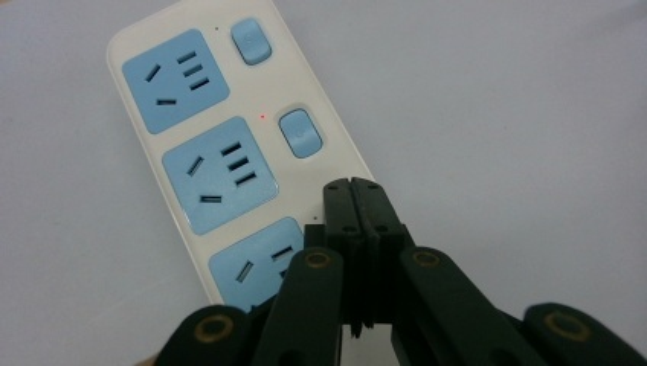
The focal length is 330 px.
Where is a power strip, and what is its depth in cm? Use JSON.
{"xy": [246, 141], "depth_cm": 12.2}
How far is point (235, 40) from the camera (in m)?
0.129
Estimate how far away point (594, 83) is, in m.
0.150
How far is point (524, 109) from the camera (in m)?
0.149
